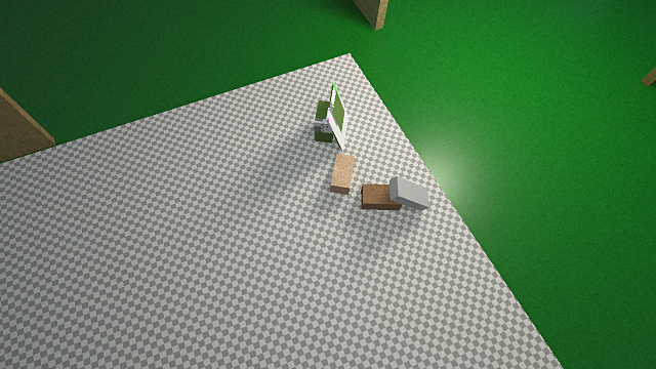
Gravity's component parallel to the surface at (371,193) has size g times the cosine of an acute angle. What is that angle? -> ~90 degrees
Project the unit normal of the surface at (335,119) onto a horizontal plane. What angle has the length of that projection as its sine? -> ~71 degrees
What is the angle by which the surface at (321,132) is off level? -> ~90 degrees
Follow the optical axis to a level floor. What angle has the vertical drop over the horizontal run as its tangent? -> ~62 degrees
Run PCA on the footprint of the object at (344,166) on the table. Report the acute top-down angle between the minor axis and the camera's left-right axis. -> ~6 degrees
